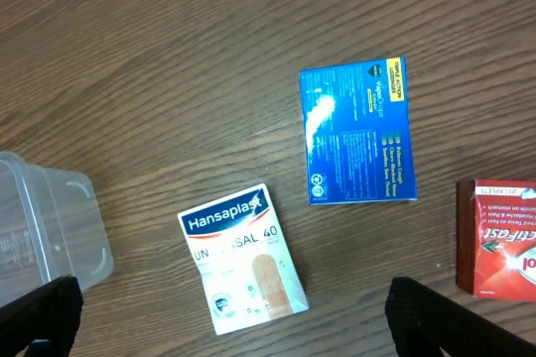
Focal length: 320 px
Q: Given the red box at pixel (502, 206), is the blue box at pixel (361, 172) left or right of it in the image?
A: Left
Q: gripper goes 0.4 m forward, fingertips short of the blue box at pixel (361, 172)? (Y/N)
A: N
